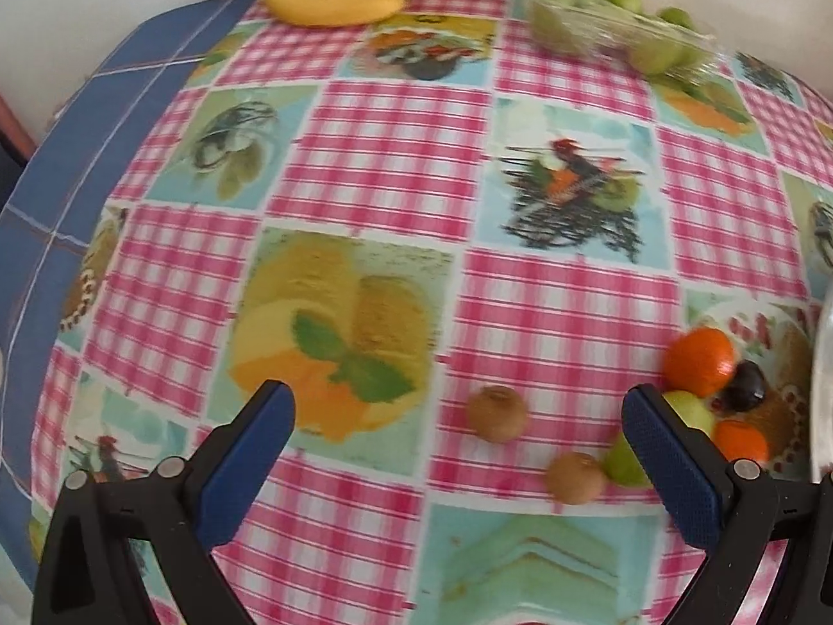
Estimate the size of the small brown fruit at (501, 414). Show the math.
Physical size ≈ 2.6 cm
Edges: (466, 414), (527, 414)
Size in pixels = 527 - 466 = 61 px
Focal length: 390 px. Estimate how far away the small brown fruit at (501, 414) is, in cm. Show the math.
Distance = focal length × physical size / size in pixels = 390 × 2.6 / 61 = 16.6 cm
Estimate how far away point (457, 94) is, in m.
0.261
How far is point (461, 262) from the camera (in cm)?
20.7
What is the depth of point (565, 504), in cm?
15.4
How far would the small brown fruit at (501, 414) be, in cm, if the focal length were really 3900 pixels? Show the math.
Distance = focal length × physical size / size in pixels = 3900 × 2.6 / 61 = 166.2 cm
